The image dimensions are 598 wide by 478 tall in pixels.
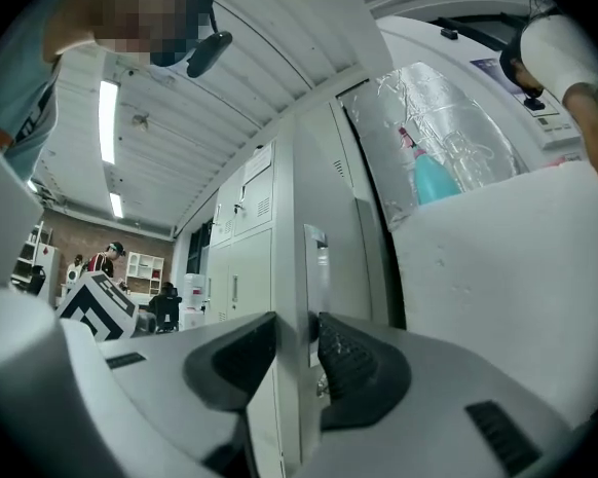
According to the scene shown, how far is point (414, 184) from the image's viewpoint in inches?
12.73

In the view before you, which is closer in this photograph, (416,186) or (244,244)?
(416,186)

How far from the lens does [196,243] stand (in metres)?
3.292

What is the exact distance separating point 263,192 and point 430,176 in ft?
1.779

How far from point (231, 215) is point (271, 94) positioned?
139.5 cm

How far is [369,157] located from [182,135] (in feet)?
7.129

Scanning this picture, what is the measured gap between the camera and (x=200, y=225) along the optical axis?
3233mm

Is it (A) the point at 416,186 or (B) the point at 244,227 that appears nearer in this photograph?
(A) the point at 416,186

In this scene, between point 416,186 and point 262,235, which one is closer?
point 416,186

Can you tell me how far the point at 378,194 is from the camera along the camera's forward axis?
385 millimetres

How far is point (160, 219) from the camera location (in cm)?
329.9

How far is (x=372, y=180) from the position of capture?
0.408 m

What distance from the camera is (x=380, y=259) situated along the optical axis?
0.275 meters

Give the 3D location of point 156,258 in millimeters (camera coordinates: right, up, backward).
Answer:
(-3852, -564, -3311)

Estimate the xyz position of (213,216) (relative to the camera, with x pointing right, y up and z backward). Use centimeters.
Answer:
(-173.4, 45.0, -287.4)

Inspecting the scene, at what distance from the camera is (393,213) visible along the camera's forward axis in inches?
13.78

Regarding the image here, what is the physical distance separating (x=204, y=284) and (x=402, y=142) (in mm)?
2236
